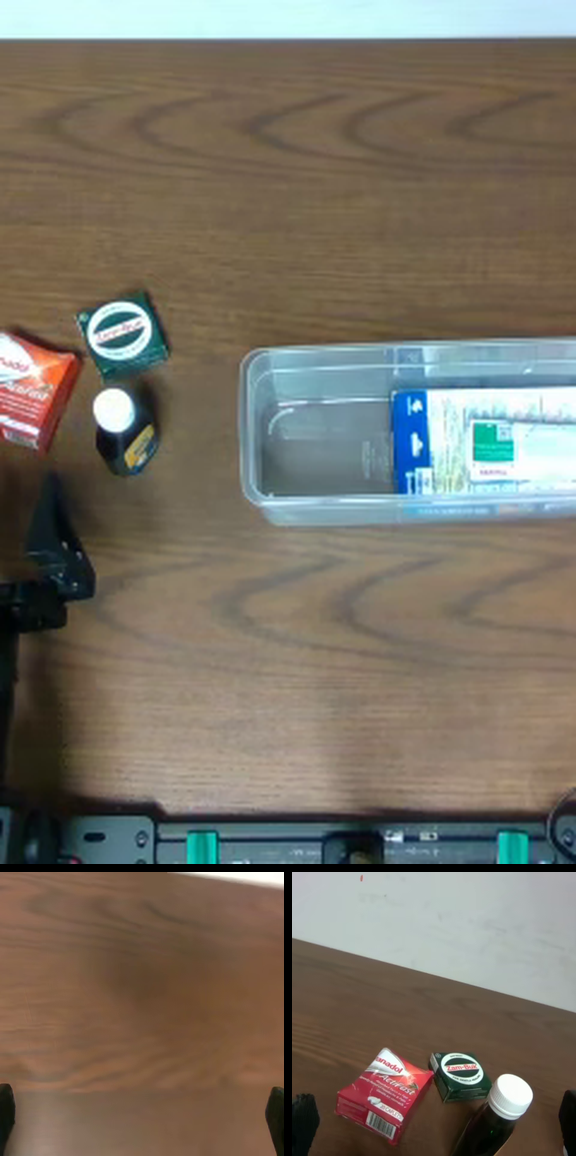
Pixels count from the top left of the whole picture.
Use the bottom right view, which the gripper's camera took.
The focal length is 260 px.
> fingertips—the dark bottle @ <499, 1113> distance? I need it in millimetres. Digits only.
120
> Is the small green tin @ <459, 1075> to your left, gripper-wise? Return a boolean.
False
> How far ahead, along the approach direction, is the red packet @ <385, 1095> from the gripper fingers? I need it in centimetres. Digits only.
12.5
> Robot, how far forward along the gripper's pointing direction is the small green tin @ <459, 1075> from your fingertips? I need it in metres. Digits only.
0.188
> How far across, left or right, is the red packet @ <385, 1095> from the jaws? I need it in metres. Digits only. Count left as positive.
0.047
